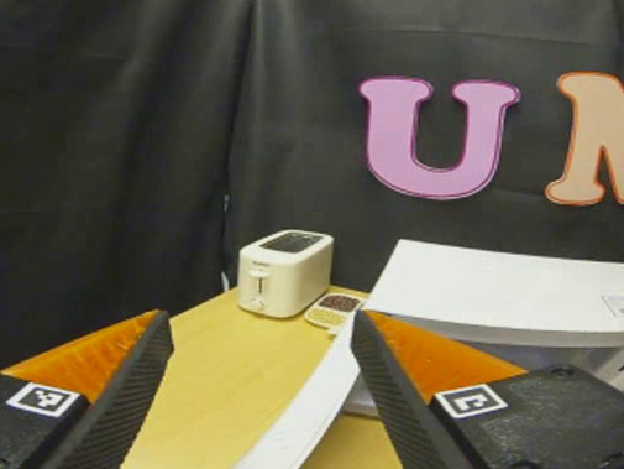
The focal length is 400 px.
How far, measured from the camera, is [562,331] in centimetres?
33.4

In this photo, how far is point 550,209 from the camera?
63.4 cm

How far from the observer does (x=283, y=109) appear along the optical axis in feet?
2.728

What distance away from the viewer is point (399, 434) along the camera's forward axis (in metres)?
0.098

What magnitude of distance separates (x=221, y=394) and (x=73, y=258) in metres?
0.451

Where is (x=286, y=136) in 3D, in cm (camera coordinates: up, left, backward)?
(24.4, 5.6, -84.5)

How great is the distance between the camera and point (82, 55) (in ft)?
1.863

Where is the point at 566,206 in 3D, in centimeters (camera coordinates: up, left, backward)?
(3.4, -47.0, -61.8)

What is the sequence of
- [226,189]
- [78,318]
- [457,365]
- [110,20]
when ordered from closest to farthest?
[457,365] → [110,20] → [78,318] → [226,189]

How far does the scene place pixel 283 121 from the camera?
83.8 cm

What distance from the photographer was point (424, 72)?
2.227 ft

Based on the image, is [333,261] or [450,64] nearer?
[450,64]

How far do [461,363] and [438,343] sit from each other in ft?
0.053

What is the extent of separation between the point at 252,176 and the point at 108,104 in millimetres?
378

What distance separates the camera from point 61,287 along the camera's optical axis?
69.7 cm

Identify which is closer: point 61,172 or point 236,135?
point 61,172

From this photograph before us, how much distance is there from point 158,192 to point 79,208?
0.196m

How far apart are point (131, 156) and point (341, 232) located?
0.484 metres

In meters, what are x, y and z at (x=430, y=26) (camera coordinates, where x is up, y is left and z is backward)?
(0.441, -0.246, -0.643)

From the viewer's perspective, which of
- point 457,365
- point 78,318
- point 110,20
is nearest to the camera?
point 457,365

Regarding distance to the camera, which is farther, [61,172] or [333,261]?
[333,261]

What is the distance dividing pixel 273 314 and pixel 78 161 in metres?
0.495

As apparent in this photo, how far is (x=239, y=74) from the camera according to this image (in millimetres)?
846
